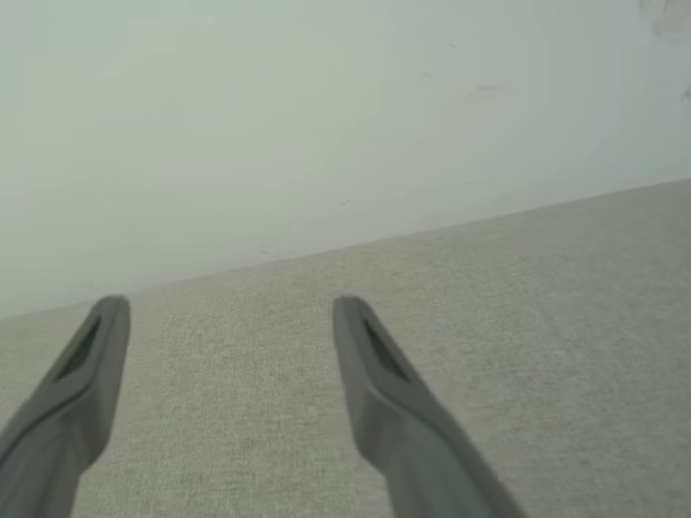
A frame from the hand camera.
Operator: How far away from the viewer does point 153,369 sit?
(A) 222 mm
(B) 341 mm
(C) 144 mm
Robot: B
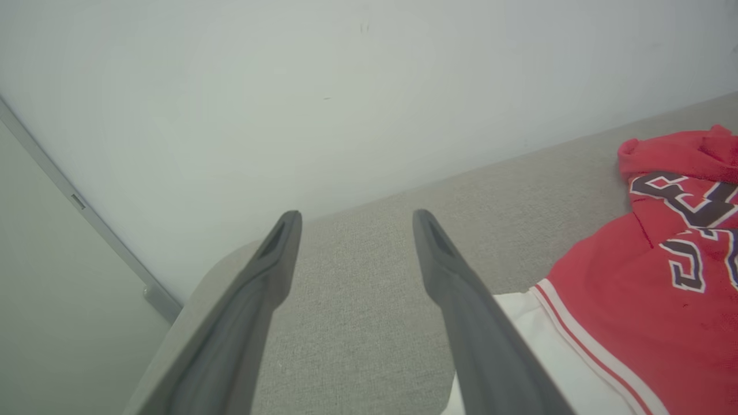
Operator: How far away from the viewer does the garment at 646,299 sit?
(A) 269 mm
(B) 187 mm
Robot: B
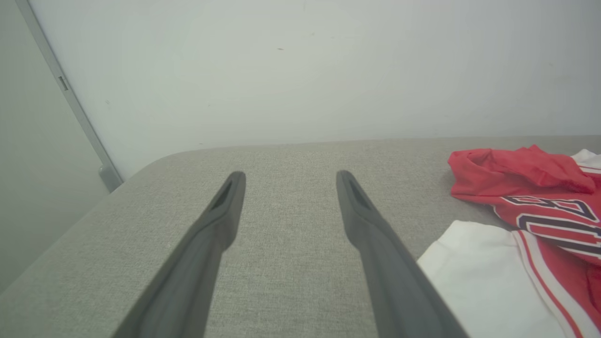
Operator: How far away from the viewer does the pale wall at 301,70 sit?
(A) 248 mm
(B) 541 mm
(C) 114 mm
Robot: B
